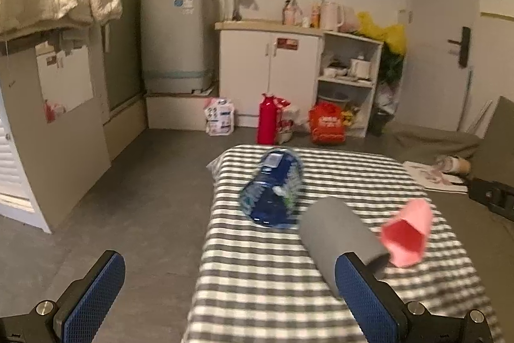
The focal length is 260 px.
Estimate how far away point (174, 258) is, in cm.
89.4
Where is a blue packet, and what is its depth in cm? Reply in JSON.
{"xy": [269, 197], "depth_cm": 30.3}
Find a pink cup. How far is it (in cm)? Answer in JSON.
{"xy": [404, 234], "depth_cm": 27.1}
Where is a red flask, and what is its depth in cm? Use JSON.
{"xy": [269, 110], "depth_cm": 148.6}
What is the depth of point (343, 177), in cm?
43.5
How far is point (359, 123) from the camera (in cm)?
186.7
